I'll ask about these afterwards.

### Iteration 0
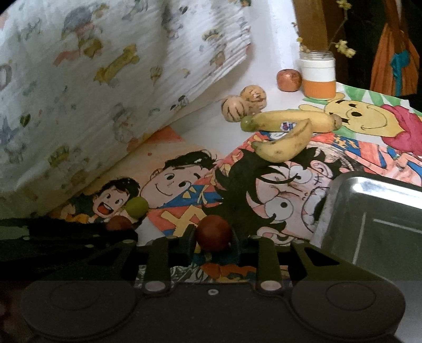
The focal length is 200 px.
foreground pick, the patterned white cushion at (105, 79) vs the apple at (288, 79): patterned white cushion
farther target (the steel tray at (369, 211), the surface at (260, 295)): steel tray at (369, 211)
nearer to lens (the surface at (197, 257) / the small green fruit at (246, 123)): surface at (197, 257)

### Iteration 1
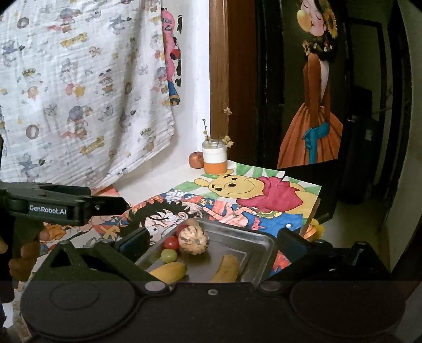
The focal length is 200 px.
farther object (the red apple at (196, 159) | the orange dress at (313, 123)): orange dress
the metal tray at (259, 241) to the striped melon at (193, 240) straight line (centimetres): 12.8
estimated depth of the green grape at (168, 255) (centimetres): 31.6
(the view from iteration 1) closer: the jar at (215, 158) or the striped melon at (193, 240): striped melon
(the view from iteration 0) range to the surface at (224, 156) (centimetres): 27.5
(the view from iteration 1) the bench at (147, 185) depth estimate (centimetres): 60.6
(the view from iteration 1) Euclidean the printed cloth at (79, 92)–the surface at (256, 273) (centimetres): 54.0
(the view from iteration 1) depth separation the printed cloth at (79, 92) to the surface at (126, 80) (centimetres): 10.0
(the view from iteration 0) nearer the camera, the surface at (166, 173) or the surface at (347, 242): surface at (347, 242)
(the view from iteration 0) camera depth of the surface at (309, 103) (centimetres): 36.6
